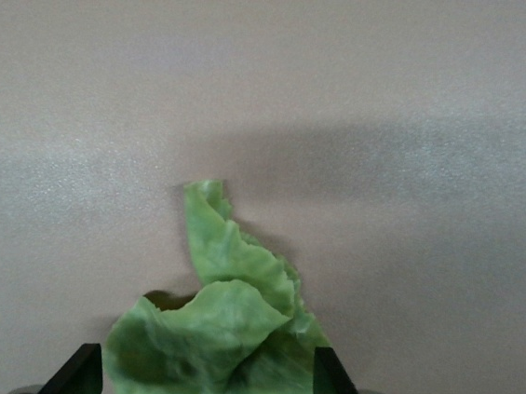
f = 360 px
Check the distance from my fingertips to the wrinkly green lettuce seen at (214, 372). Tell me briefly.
Straight-line range from the fingertips to the wrinkly green lettuce seen at (214, 372): 0.012m.
